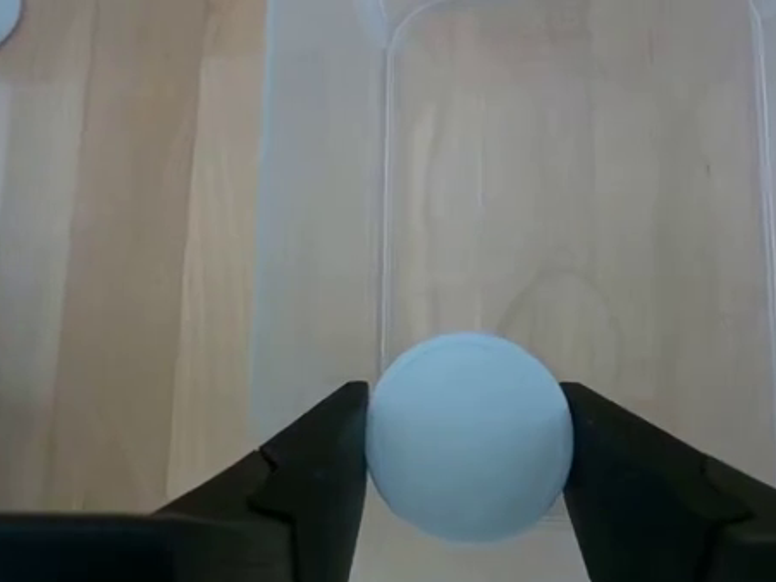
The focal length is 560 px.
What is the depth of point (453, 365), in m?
0.10
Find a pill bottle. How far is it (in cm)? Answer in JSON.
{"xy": [470, 429], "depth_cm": 9.5}
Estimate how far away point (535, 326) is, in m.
0.18
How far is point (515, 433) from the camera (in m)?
0.09
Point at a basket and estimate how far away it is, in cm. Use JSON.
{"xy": [761, 224], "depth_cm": 17.3}
